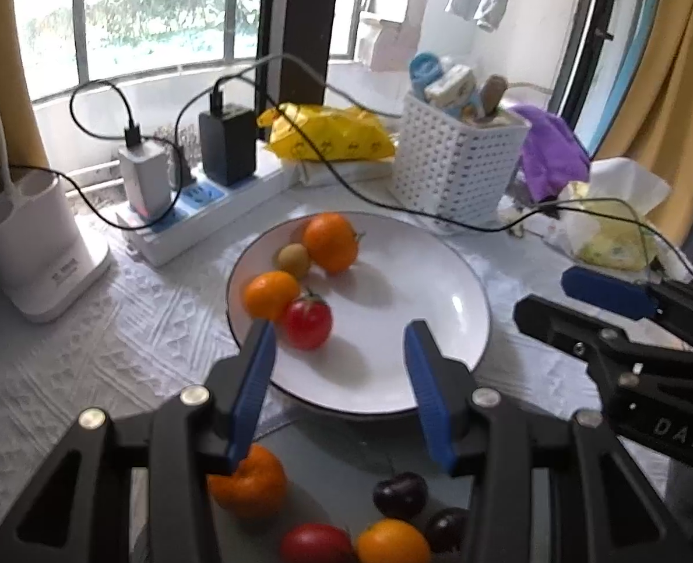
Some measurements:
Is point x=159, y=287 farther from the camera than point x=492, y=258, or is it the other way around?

point x=492, y=258

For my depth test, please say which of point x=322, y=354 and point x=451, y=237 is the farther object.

point x=451, y=237

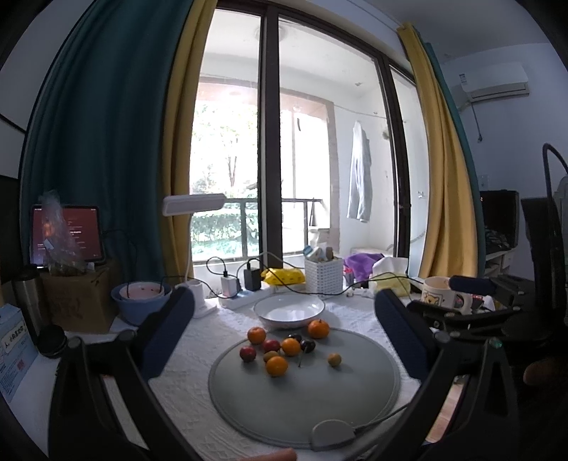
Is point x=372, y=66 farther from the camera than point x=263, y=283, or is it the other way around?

point x=372, y=66

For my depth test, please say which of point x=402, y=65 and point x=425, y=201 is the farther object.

point x=425, y=201

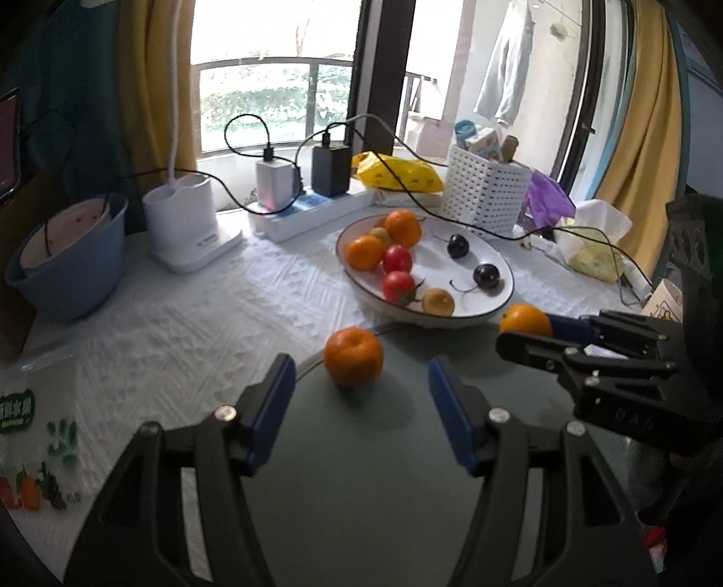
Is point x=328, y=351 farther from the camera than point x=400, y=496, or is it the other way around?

point x=328, y=351

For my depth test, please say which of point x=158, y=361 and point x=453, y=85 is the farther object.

point x=453, y=85

